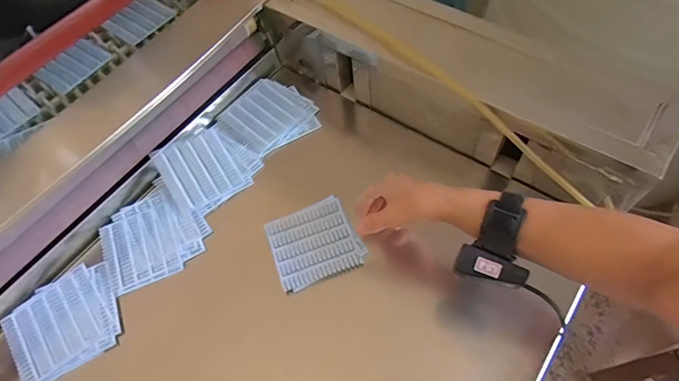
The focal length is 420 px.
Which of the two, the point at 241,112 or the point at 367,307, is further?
the point at 367,307

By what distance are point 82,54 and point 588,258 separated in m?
0.811

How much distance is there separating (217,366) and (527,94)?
2.703 ft

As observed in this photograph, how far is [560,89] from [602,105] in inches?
2.21

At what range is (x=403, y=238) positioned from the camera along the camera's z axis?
607mm

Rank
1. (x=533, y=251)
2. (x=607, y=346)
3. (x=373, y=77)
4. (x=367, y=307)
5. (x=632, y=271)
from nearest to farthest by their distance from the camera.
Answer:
(x=632, y=271) < (x=533, y=251) < (x=373, y=77) < (x=367, y=307) < (x=607, y=346)

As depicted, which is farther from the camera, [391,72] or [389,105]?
[389,105]

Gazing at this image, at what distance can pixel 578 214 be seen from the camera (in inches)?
15.51

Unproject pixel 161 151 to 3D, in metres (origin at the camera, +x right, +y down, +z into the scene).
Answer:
(-0.270, -0.059, 0.643)

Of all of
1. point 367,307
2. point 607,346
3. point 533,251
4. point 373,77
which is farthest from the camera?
point 607,346

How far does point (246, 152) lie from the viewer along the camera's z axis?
67.8cm

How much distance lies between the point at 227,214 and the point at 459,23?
730 millimetres

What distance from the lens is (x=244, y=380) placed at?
3.067 feet

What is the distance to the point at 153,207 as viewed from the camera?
640 millimetres

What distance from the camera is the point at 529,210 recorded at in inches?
16.30

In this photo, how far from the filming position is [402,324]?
95.5 cm

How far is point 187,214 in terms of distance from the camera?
0.625 meters

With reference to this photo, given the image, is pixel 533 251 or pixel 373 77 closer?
pixel 533 251

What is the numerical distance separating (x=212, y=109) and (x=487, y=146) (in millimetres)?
446

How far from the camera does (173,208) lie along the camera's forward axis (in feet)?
2.083

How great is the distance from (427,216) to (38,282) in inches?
21.40

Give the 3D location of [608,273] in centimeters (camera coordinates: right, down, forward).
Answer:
(24.5, 7.5, 38.7)

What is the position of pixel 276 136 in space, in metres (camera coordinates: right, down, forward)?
(-0.102, -0.088, 0.689)
